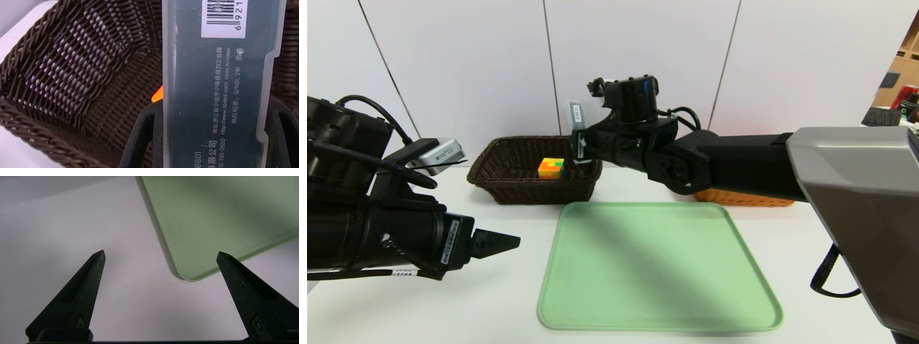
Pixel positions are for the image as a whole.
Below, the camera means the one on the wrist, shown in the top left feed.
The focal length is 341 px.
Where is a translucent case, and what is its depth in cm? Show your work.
Position in the image: (221, 93)
Edges: (165, 97), (268, 97)
Span in the image = 268 - 165 = 103 px
Real span: about 3.1 cm
Distance from the camera = focal length * real span / span in the image = 341 * 3.1 / 103 = 10.3 cm
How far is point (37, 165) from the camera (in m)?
0.370
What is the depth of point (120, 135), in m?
0.352
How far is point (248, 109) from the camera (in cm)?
10.4
